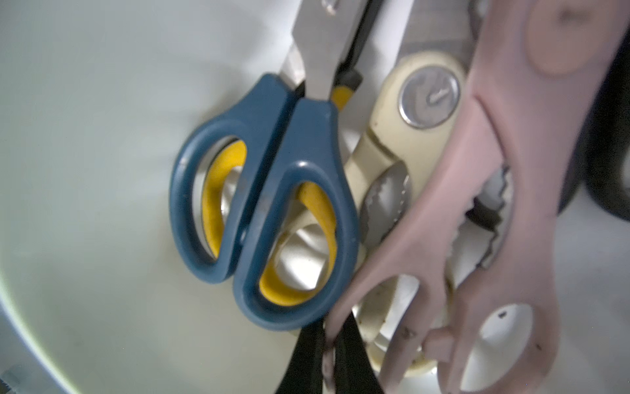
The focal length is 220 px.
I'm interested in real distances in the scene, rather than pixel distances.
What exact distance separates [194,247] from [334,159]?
0.068 m

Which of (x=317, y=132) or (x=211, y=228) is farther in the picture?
(x=211, y=228)

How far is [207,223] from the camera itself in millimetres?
94

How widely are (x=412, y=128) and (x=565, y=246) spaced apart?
2.49 inches

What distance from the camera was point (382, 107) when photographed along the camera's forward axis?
74 millimetres

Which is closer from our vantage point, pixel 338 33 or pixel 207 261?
pixel 338 33

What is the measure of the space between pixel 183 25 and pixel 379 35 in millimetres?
62

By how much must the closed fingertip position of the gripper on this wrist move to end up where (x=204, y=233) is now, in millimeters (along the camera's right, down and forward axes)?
(-54, -35, 2)

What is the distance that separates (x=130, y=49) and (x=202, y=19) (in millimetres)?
23

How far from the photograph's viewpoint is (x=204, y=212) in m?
0.093

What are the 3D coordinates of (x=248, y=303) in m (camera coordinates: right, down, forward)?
(-0.025, 0.037, 0.081)

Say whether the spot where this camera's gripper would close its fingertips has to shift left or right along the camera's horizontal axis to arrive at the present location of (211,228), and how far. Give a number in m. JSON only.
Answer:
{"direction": "left", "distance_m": 0.050}

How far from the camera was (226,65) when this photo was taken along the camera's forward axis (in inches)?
3.05

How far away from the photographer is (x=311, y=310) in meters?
0.077

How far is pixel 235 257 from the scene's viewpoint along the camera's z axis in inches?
3.31

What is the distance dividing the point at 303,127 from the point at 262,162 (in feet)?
0.059

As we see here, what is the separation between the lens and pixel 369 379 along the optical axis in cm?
5.9

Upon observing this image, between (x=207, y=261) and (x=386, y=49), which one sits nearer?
(x=386, y=49)

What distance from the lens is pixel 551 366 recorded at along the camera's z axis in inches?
3.04

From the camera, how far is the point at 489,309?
0.072m

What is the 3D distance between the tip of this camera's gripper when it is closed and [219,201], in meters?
0.067

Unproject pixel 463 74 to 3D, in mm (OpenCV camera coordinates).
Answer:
(43, -32, 63)

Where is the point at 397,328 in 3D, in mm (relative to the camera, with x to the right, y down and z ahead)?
(31, 47, 84)

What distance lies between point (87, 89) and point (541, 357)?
0.164m
